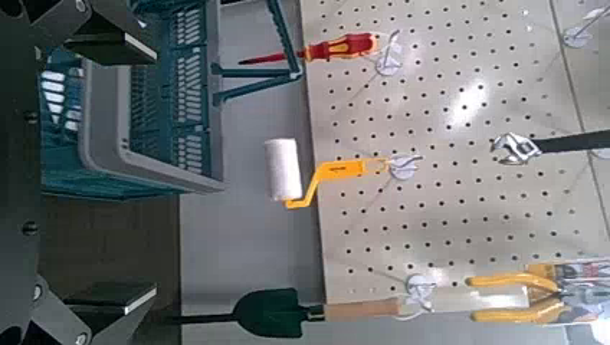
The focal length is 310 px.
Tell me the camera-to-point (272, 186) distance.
15.7 in.
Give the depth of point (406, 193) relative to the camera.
18.6 in.
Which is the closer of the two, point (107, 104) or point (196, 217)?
Point (107, 104).
